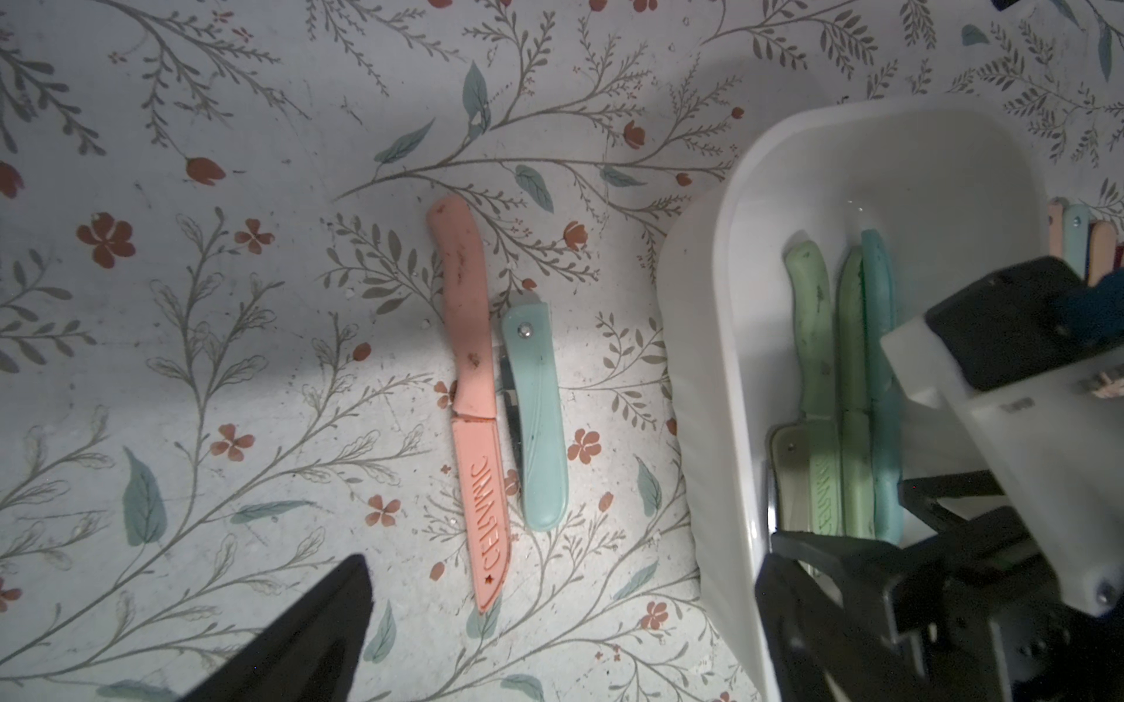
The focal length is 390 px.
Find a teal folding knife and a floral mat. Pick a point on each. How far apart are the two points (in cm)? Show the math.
Teal folding knife: pixel (538, 426), depth ≈ 17.3 cm
Floral mat: pixel (182, 305), depth ≈ 14.7 cm
Difference in the image plane ≈ 14.0 cm
Depth difference = 17.3 - 14.7 = 2.6 cm
Total distance = √(difference in the image plane² + depth difference²) = √(14.0² + 2.6²) = 14.2 cm
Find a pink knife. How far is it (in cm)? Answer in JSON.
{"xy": [468, 377], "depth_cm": 16.5}
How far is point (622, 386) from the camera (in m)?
0.192
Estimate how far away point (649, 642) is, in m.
0.205
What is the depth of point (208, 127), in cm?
14.5
